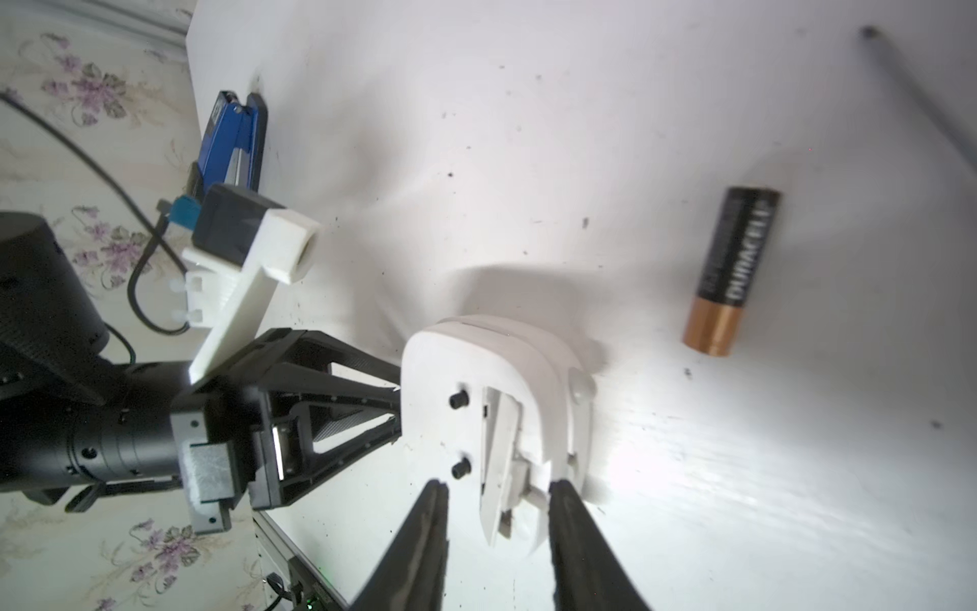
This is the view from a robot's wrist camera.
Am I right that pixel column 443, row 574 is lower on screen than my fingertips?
yes
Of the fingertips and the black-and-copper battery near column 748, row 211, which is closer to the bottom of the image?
the fingertips
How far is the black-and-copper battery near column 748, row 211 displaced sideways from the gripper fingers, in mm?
right 71 mm
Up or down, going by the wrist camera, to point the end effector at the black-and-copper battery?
up
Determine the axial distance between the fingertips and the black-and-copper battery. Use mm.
about 35 mm
